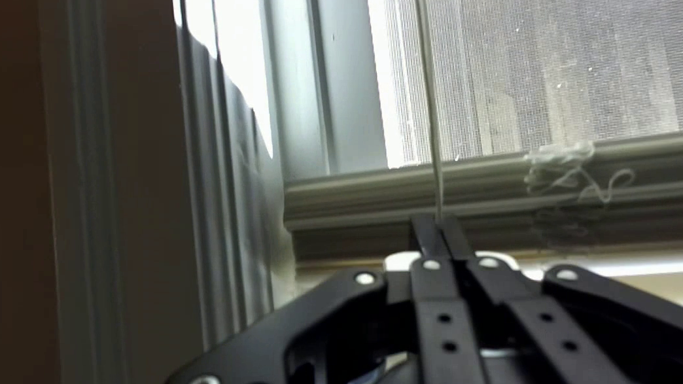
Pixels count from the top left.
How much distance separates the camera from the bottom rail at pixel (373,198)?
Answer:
0.246 m
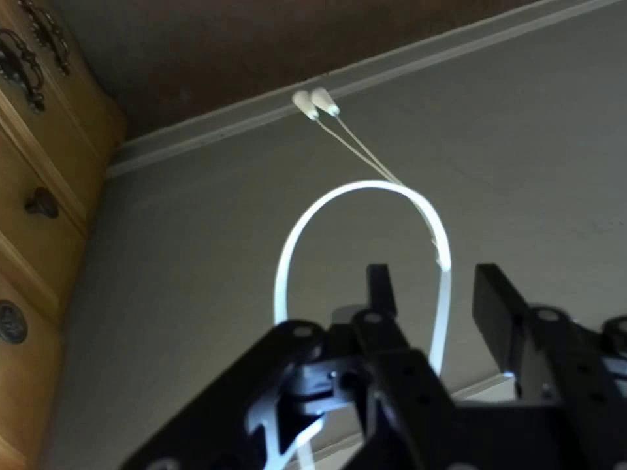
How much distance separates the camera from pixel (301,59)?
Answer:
0.940 m
